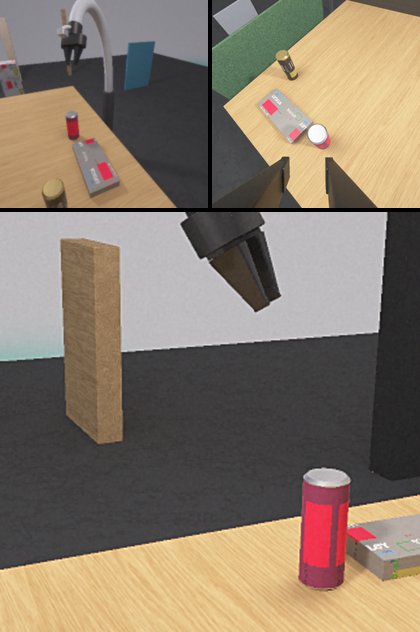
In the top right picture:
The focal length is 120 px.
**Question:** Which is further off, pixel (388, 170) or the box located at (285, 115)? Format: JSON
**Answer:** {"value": "box located at (285, 115)"}

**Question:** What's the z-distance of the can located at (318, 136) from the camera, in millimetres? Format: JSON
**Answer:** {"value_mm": 296}

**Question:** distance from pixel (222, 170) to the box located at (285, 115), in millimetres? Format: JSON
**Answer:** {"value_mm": 1157}

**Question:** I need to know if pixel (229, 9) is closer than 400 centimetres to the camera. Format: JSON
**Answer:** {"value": true}

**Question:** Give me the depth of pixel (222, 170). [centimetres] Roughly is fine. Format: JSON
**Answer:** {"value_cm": 111}

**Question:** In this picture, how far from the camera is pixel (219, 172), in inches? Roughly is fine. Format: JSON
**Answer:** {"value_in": 44}

